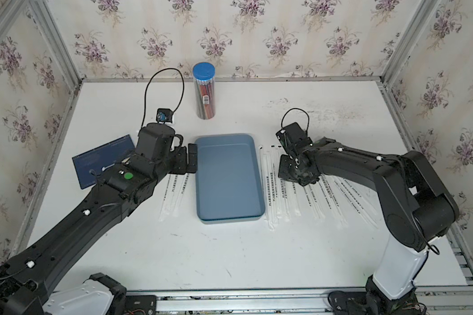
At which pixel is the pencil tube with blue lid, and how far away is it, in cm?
(204, 73), 97.8 cm
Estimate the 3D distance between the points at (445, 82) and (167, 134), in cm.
88.3
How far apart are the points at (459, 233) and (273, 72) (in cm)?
76.2
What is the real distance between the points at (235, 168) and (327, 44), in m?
0.567
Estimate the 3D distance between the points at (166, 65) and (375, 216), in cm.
84.8
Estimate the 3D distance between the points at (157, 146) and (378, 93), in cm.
93.2
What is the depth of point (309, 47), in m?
1.188
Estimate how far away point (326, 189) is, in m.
0.946
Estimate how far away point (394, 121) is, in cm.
113.3
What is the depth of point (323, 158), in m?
0.671
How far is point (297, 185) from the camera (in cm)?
96.0
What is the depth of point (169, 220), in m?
0.895
